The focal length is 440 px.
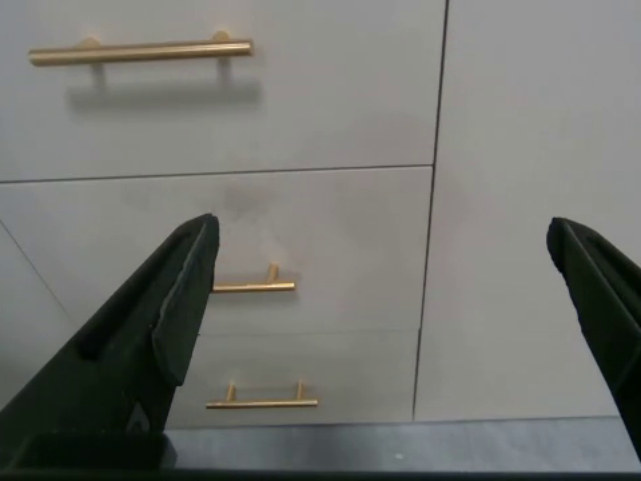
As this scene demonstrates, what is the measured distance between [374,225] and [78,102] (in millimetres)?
274

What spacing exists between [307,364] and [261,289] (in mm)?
190

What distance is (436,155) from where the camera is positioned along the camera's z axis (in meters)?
0.386

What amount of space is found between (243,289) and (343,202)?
0.150 m

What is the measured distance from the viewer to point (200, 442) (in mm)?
757

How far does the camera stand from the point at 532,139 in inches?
14.67

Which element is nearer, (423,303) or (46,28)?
(46,28)

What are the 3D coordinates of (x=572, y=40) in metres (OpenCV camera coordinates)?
(0.190, -0.151, 0.313)

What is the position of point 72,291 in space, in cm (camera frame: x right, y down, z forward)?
(-27.8, 5.8, 51.2)

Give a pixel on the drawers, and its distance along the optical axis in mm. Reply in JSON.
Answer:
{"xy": [317, 213], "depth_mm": 428}

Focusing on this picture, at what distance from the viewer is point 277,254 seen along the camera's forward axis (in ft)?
1.529

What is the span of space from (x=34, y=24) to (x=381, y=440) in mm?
692

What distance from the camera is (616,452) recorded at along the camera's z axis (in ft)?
2.127

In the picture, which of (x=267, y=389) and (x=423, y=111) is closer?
(x=423, y=111)

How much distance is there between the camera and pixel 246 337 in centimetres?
57.0

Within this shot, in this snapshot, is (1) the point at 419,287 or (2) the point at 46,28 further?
(1) the point at 419,287

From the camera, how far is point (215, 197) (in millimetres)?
415

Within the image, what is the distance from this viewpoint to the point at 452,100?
13.68 inches
